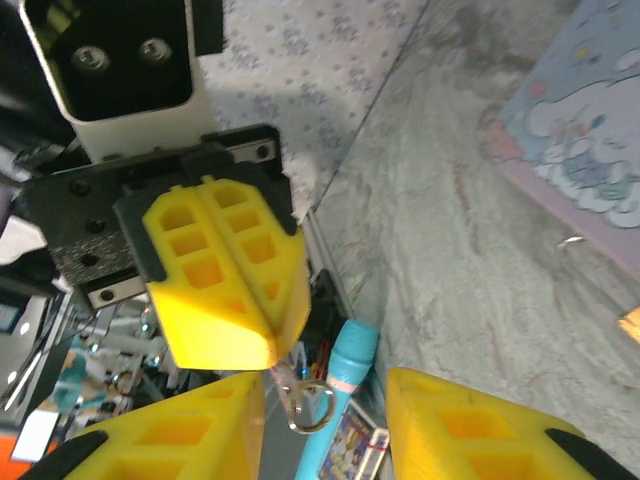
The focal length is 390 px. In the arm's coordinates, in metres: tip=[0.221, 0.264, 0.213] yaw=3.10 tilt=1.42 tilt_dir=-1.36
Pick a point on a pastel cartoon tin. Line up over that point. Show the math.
Pastel cartoon tin: pixel (570, 140)
Going straight down, the gripper lands: right of the image
Error right in the image ≈ 0.060 m, after correcting for the viewing angle (in raw pixels, the point is left of the landing spot)
Error up in the image ≈ 0.140 m
Image right, in the arm's axes = (cos(yaw), sin(yaw)) = (cos(3.10), sin(3.10)) = (-0.999, 0.042)
Image up, in the arm's axes = (-sin(yaw), cos(yaw)) = (-0.042, -0.999)
Move = error right × image right + error up × image up = 0.060 × (-0.999, 0.042) + 0.140 × (-0.042, -0.999) = (-0.066, -0.137) m
Goal = tip + move = (0.221, 0.264) + (-0.066, -0.137) = (0.155, 0.127) m
Length of the move = √((-0.066)² + (-0.137)²) = 0.152 m
Already lined up (within 0.02 m)? 0.152 ≥ 0.02, so no
